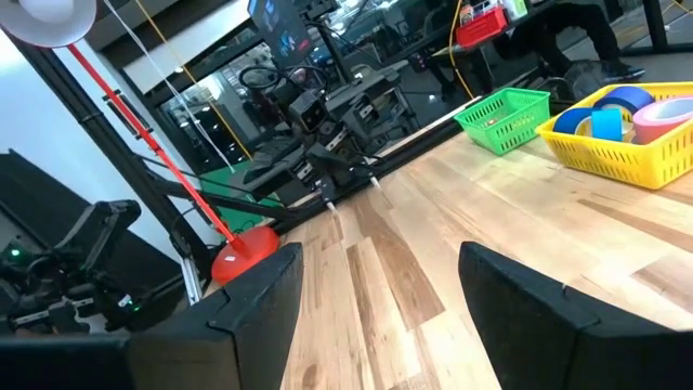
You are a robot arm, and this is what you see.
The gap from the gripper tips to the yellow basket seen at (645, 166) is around 32.9 cm.
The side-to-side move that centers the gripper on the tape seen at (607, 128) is 25.1 cm to the right.
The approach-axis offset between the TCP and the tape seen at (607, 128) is 26.3 cm.
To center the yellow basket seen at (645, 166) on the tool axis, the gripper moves 25.3 cm to the right and 3.0 cm down.
